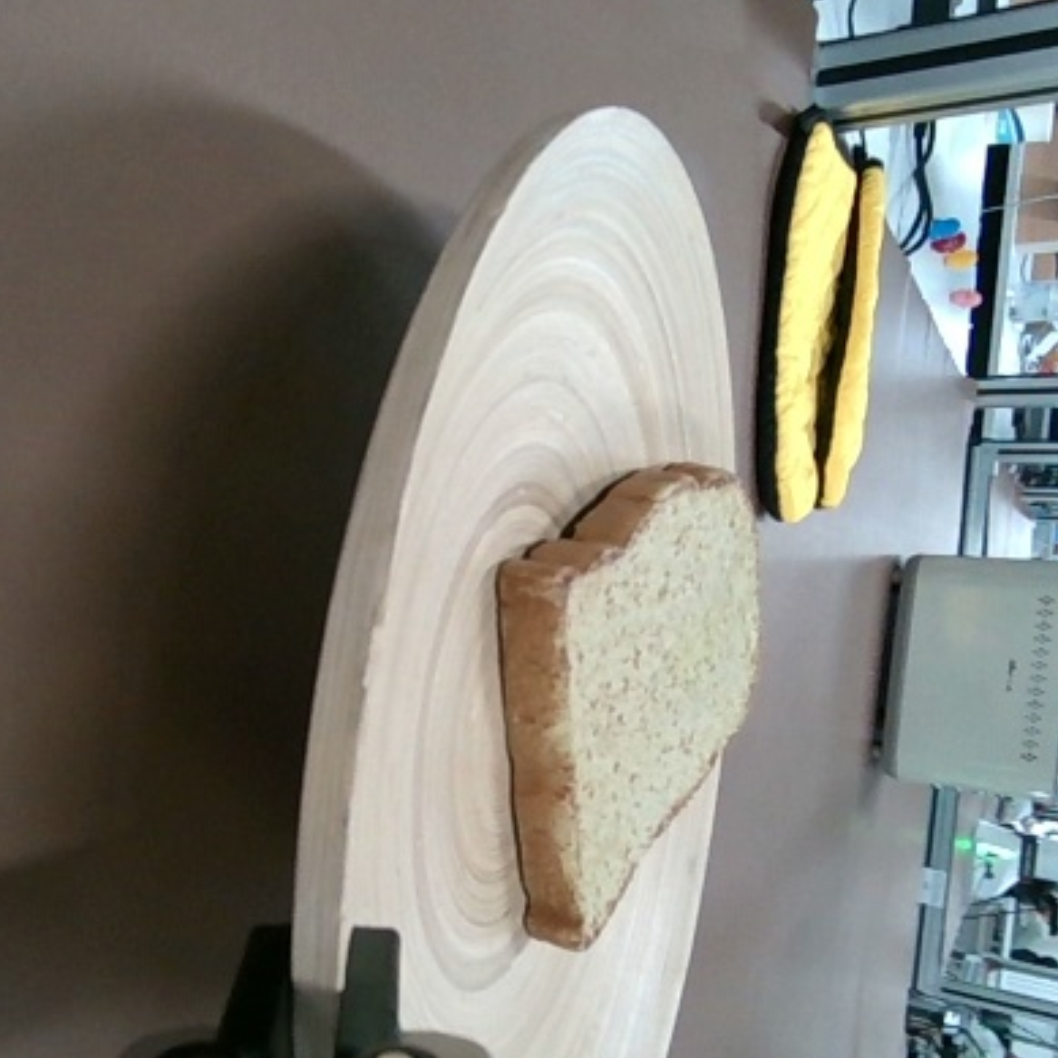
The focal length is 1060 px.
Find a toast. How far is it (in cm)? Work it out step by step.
Location: (637, 684)
Edge pixels: (626, 474), (626, 888)
Apparent size = 888 - 474 = 414 px
Real size: about 12.2 cm
Distance = focal length * real size / apparent size = 1060 * 12.2 / 414 = 31.2 cm
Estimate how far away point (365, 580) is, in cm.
14.8
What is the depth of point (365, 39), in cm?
26.6
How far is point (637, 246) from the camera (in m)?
0.266
